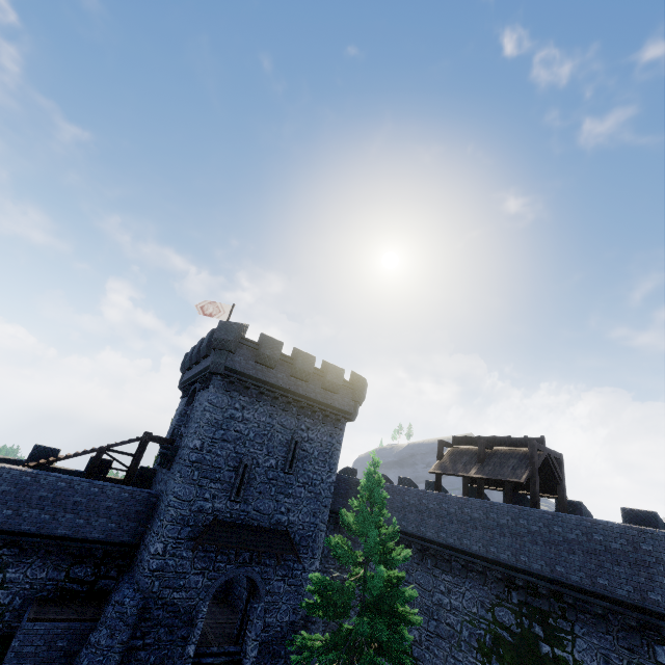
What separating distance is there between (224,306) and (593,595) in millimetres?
26779

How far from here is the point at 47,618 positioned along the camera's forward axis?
14.5 metres

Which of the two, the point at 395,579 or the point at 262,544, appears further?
the point at 262,544

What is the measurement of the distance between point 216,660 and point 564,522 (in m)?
18.0

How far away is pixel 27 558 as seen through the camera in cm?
1616

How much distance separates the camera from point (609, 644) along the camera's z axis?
12.3 metres

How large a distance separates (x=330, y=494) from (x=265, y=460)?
17.3 feet

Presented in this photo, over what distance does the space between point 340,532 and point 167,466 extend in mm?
13371

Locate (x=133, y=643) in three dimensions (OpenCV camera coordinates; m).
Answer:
(-8.74, 13.67, 14.60)

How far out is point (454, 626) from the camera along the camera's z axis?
16844mm

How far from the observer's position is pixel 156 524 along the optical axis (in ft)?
56.3

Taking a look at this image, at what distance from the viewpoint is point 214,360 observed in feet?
64.7

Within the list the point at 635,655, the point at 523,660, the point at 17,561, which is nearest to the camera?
the point at 635,655

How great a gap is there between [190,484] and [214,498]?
1.53 metres

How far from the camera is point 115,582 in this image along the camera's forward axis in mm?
17375

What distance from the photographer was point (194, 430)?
61.3 feet

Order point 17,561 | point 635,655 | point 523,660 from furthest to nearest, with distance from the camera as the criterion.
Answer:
point 17,561 > point 523,660 > point 635,655

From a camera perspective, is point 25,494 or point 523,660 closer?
point 523,660

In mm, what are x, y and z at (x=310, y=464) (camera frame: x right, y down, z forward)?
(-1456, 8635, 21672)

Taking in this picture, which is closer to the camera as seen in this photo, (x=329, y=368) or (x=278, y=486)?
(x=278, y=486)

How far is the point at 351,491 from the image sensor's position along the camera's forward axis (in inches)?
1005

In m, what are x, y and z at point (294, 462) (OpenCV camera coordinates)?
(-2.39, 8.23, 20.98)

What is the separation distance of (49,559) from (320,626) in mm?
14891
